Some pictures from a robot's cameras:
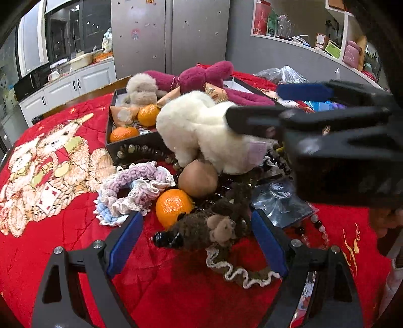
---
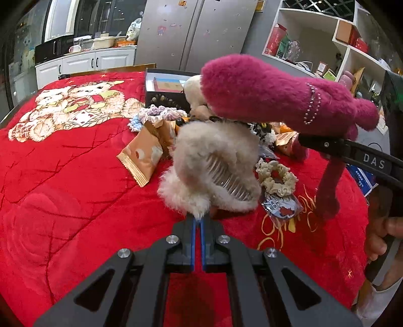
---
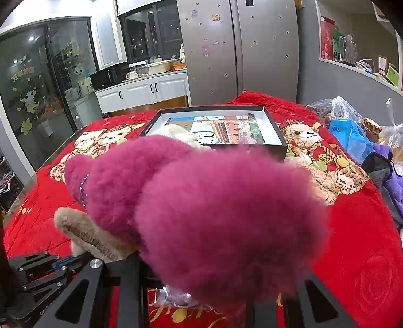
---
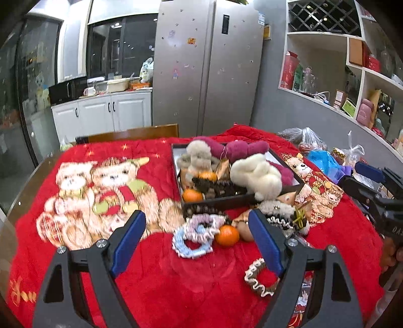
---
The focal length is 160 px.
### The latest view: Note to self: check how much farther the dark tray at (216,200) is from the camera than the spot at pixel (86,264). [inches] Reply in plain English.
The dark tray at (216,200) sits 9 in further back.

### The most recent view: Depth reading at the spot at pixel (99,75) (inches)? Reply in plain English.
Somewhere near 59 in.

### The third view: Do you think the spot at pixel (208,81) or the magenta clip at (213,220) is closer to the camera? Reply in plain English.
the magenta clip at (213,220)

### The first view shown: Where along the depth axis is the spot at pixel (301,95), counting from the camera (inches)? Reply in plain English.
About 4 in from the camera.

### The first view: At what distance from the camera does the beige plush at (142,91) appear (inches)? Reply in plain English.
Looks like 9 in.

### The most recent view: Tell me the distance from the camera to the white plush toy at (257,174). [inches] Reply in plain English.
The depth is 10 in.

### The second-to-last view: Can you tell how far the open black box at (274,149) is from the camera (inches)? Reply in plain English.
About 11 in from the camera.

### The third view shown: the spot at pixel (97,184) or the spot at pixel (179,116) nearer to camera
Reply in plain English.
The spot at pixel (97,184) is the nearer one.

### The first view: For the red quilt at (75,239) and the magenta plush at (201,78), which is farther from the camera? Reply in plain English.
It's the magenta plush.

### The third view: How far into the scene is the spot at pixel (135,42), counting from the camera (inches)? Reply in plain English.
About 67 in.

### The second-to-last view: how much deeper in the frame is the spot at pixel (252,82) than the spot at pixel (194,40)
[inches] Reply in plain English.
6 in farther.

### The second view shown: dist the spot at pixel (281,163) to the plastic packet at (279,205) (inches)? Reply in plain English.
Around 4 in.

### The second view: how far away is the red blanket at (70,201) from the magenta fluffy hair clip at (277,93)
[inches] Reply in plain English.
approx 8 in

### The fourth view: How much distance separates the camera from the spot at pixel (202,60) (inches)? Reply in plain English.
About 39 in.

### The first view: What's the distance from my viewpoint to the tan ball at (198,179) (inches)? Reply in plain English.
5 in or so.

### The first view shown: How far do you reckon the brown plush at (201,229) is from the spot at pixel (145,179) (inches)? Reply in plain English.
Somewhere around 4 in.

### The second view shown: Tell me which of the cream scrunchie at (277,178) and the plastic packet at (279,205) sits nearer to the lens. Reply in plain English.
Going with the plastic packet.

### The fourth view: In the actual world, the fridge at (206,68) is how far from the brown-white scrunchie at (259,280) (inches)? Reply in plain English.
Best guess: 51 in.

